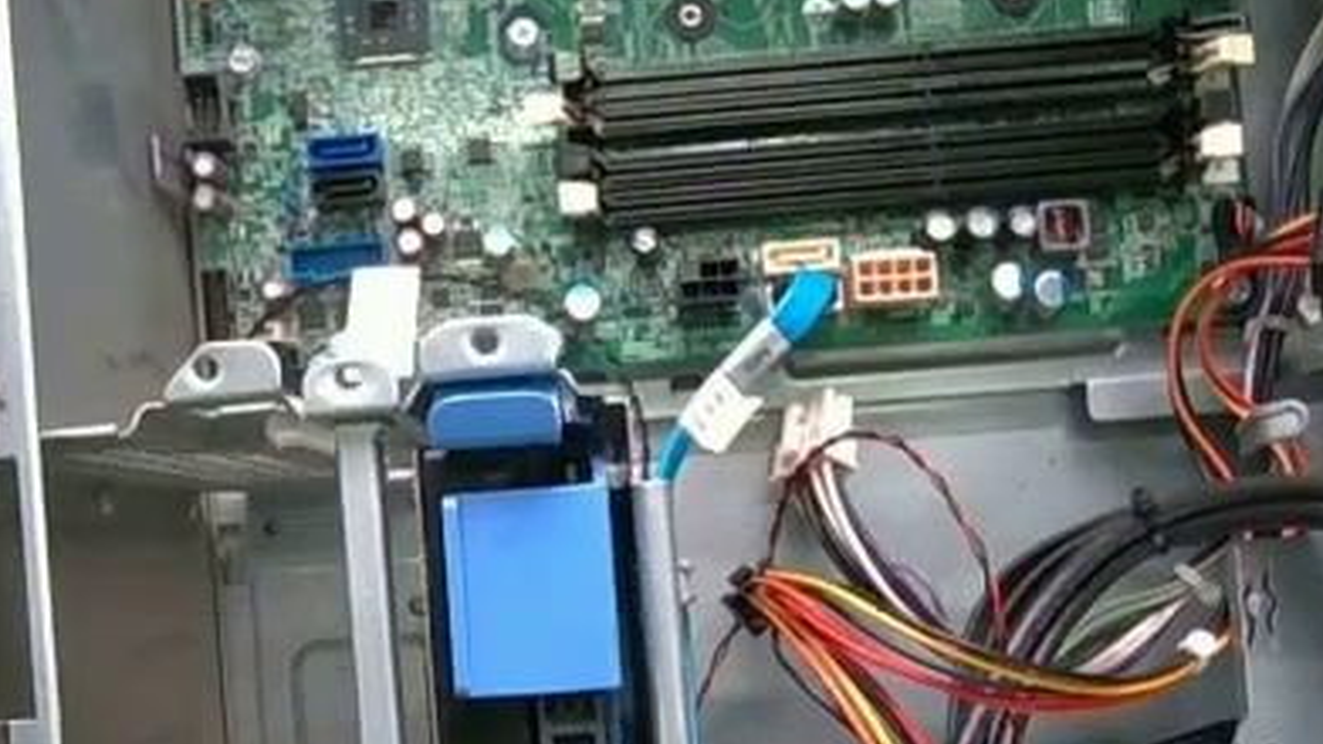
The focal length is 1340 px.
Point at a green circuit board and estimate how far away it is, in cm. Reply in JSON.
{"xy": [367, 15], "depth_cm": 31.5}
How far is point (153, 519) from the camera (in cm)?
28.1
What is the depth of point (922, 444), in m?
0.321
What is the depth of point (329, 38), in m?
0.315
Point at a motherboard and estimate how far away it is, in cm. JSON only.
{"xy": [600, 5], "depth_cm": 31.4}
